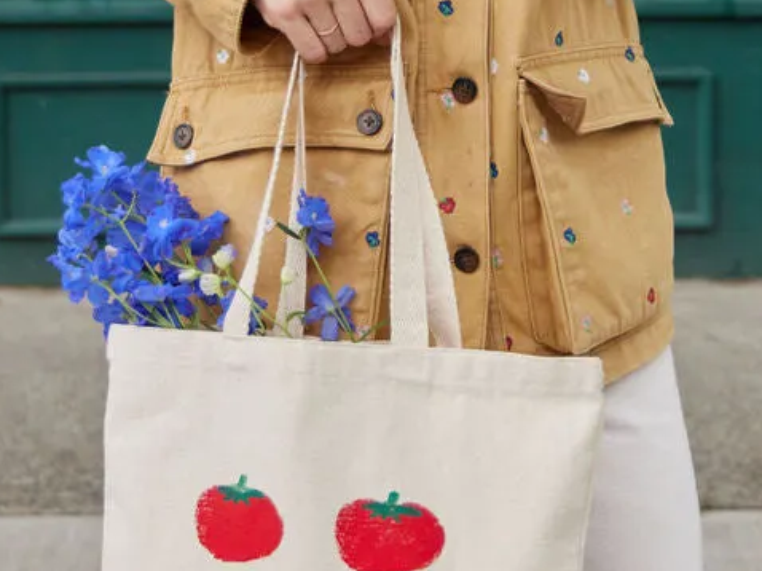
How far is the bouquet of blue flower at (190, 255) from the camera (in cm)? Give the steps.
Edge pixels: (54, 239), (331, 245)
True span ≈ 22.8 cm
Span in the image = √((331 − 54)² + (245 − 239)²) = 277 px
Focal length ≈ 2730 px
Distance = focal length × true span / span in the image = 2730 × 22.8 / 277 = 224.7 cm
